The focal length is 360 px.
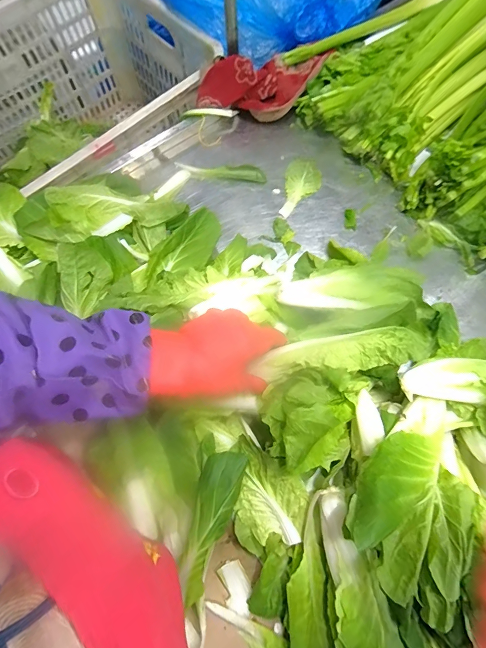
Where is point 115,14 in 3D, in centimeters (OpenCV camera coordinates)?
(-28.3, -68.6, 79.2)

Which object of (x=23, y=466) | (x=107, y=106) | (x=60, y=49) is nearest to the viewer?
(x=23, y=466)

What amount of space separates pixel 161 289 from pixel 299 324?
18.0 centimetres

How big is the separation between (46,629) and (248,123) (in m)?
0.690

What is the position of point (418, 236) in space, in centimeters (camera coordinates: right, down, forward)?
(26.1, -13.0, 53.3)

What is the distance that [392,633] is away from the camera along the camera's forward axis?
13.52 inches

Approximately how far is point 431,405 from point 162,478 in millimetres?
305

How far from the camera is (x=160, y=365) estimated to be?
325mm

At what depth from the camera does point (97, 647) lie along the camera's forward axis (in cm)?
17.7

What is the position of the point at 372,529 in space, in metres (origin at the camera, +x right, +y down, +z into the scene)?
(0.103, 0.164, 0.285)

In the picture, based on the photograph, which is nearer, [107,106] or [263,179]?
[263,179]

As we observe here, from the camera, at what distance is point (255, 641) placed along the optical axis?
0.366m

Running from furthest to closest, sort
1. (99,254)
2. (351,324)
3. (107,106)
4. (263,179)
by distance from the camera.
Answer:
(107,106) → (263,179) → (99,254) → (351,324)

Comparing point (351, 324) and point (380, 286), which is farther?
point (380, 286)

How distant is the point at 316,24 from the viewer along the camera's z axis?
25.64 inches

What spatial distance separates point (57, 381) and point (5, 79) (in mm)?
833

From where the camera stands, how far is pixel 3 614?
0.518ft

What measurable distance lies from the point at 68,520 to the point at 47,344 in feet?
0.418

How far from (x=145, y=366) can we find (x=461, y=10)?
725mm

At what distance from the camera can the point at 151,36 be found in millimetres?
775

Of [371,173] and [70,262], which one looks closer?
[70,262]

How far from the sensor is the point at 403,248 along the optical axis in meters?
0.539

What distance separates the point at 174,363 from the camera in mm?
331
